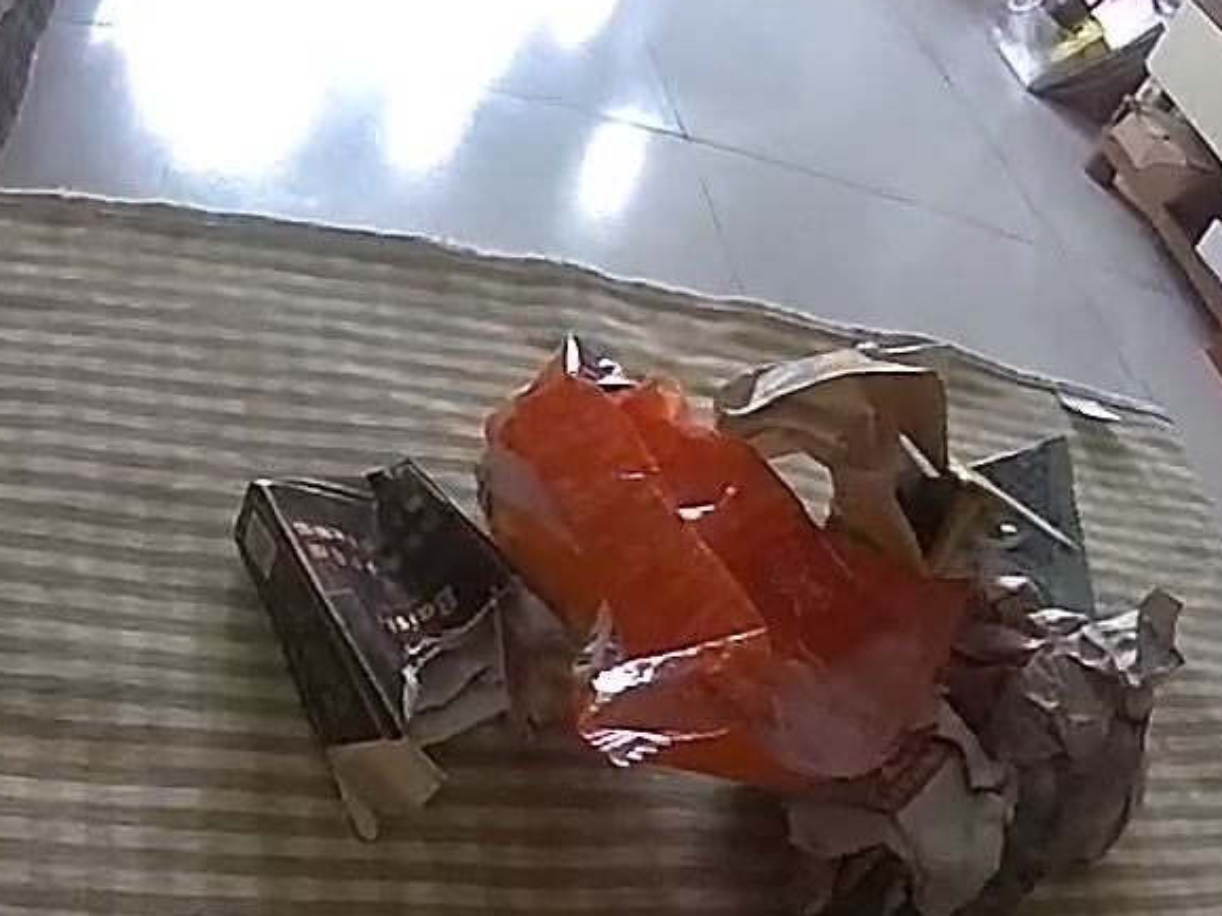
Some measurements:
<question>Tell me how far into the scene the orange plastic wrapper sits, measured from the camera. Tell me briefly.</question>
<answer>Maybe 23.2 cm.</answer>
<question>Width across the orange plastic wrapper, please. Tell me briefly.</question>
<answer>Approximately 10.5 cm.</answer>
